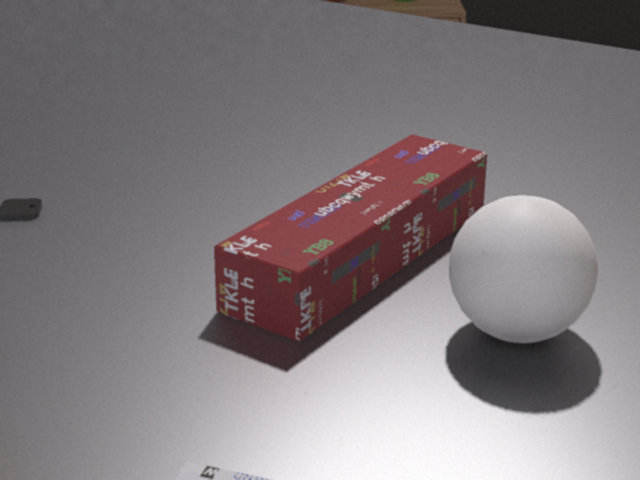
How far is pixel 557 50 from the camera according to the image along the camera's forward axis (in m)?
0.968

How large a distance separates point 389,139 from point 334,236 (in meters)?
0.226

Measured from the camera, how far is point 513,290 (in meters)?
0.523

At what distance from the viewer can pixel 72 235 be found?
0.659 m

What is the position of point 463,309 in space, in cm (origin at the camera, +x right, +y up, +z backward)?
(6.5, -3.1, -54.9)

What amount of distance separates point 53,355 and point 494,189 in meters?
0.292

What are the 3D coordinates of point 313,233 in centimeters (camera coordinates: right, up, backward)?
(-0.3, 0.3, -58.0)

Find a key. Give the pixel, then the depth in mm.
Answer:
(20, 209), 681 mm

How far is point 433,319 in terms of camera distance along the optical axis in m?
0.579

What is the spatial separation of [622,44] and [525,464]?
3.365m

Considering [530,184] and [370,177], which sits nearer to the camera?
[370,177]

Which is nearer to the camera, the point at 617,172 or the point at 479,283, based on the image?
the point at 479,283

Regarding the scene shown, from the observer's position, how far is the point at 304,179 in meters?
0.730

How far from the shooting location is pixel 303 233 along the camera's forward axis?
1.903 feet

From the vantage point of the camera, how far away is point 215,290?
579 millimetres

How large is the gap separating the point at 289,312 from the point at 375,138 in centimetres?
26.1

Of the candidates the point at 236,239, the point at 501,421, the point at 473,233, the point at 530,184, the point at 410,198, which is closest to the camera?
the point at 501,421

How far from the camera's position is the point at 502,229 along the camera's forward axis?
52.9 cm
